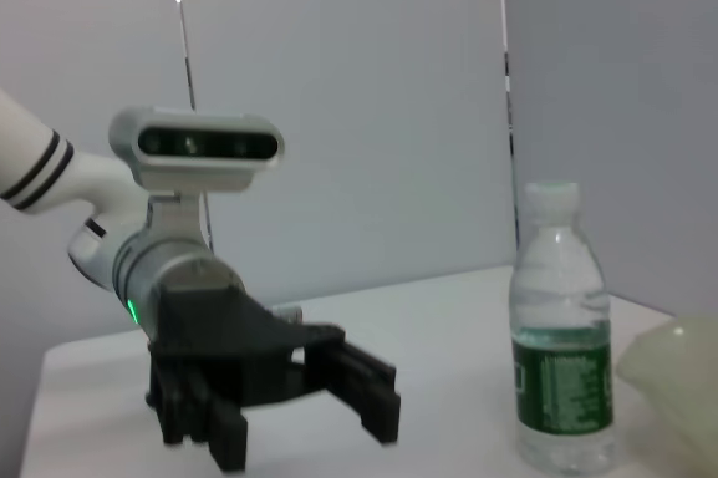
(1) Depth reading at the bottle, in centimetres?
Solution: 45.1
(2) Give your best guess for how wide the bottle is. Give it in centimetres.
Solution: 5.6
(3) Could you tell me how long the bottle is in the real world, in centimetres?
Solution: 18.1
